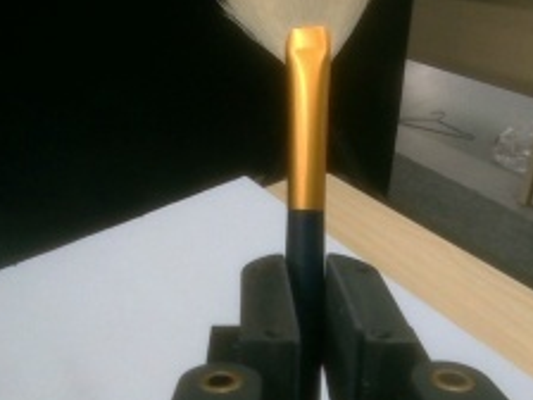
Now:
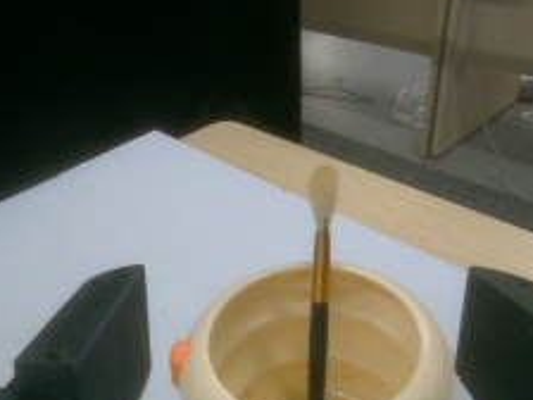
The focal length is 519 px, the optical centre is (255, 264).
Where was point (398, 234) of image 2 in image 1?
[485, 332]
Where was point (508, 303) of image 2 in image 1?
on the gripper
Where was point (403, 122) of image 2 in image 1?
[504, 165]
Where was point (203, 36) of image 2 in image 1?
hidden
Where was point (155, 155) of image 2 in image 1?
[239, 205]
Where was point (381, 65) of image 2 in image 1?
[488, 101]
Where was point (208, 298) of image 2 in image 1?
hidden
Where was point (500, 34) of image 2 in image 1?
out of view
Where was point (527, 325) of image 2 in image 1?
on the gripper
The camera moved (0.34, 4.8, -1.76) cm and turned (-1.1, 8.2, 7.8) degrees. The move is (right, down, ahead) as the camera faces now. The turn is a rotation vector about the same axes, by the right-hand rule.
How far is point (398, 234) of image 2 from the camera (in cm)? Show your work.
Same point in image 1: (485, 332)
Lens distortion: small
Without the rotation = (485, 332) rotated by (1.1, -8.2, -7.8) degrees = (407, 293)
Parallax in y = 293 - 234 = 59 px
Pixels from centre = 293 - 264 = 29 px
Depth = (focal length * move down - pixels from centre * move ahead) / parallax = (519 * 4.8 - 29 * (-1.76)) / 59 = (2491.2 - (-51.04)) / 59 = 2542.24 / 59 = 43.1 cm
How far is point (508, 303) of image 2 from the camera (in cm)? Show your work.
Same point in image 1: it moves with the camera, so can't triangulate
Estimated depth ~ 8.6 cm
